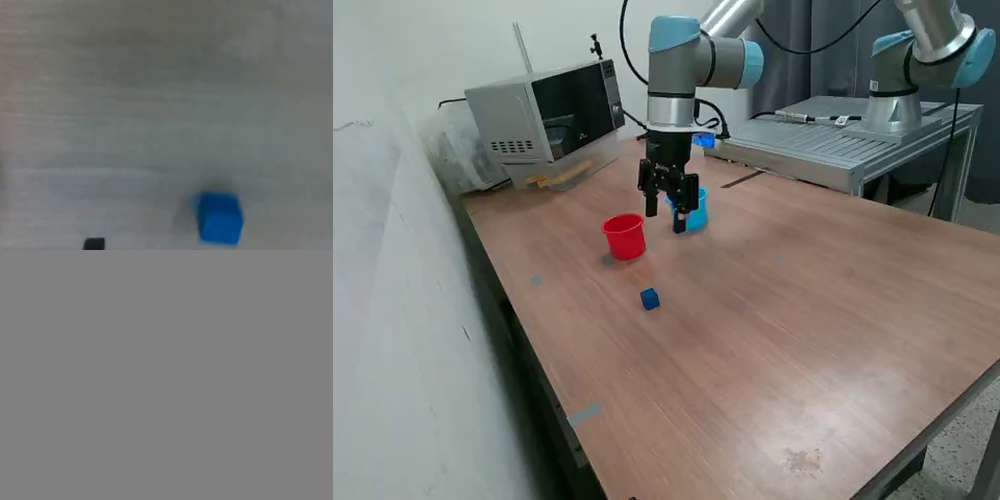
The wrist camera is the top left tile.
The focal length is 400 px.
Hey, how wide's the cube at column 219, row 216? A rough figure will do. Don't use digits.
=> three centimetres
